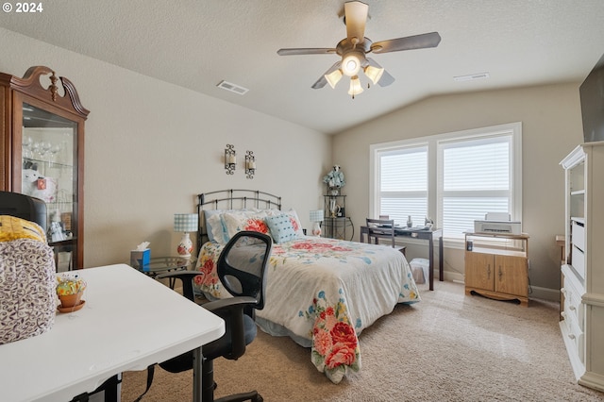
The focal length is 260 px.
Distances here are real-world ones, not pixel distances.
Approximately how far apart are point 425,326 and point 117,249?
10.1ft

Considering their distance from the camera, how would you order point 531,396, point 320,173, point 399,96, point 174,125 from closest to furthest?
point 531,396 → point 174,125 → point 399,96 → point 320,173

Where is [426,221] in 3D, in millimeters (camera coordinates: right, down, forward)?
(1845, 302, 3885)

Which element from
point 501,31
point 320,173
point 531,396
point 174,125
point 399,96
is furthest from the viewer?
point 320,173

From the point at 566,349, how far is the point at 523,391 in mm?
823

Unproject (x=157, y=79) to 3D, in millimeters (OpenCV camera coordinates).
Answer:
(-1605, -1343, 2895)

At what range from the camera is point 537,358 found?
1.95 m

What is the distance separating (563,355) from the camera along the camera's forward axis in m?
1.98

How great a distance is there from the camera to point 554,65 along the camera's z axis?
8.98ft

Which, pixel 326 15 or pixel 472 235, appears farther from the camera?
pixel 472 235

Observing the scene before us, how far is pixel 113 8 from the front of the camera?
6.38 feet

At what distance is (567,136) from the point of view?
3.06 meters

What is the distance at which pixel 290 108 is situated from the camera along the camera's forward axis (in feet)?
12.8

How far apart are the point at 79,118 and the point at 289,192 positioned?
2.83 meters

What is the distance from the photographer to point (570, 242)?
7.19 feet

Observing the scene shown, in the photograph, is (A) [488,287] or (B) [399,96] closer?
(A) [488,287]

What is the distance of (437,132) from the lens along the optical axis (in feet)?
13.1

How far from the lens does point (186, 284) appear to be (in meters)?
1.56

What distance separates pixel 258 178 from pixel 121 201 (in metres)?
1.79

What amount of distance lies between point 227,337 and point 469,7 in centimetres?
284

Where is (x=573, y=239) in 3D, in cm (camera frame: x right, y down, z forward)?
(217, 31, 209)

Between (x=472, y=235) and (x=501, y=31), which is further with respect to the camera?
(x=472, y=235)

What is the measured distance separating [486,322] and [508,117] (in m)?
2.61
